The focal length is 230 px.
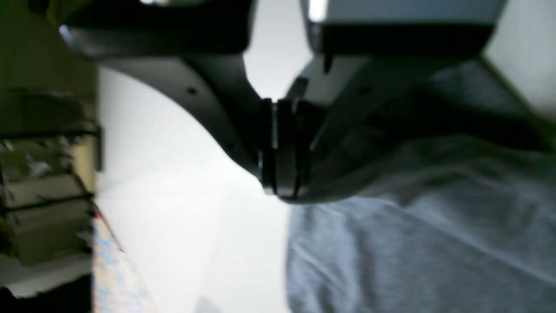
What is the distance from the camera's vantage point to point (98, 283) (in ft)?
3.099

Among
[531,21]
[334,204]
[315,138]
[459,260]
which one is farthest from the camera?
[334,204]

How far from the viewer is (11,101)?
1546mm

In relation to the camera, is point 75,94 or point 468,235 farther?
point 75,94

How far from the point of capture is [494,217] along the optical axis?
0.171m

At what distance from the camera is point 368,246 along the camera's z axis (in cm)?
23.6

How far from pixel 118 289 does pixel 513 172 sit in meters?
1.032

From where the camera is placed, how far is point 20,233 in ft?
9.604

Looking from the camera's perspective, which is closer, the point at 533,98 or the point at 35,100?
the point at 533,98

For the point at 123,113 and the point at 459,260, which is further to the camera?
the point at 123,113

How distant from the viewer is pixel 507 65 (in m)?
0.160

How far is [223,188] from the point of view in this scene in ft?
1.224

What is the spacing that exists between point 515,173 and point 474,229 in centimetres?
5.0

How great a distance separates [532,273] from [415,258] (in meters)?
0.078

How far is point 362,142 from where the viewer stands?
8.21 inches

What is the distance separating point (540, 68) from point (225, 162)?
1.120ft

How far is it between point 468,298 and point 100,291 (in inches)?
47.99

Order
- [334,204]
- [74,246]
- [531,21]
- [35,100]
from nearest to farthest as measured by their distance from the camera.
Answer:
1. [531,21]
2. [334,204]
3. [35,100]
4. [74,246]

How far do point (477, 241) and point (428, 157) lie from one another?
75 mm

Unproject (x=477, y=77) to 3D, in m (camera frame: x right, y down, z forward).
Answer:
(0.145, -0.058, 0.171)

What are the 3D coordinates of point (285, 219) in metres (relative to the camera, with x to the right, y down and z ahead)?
(0.010, 0.082, 0.301)

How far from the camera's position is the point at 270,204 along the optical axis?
314 mm

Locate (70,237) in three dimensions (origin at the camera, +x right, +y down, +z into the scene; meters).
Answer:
(-2.944, 1.150, 3.335)
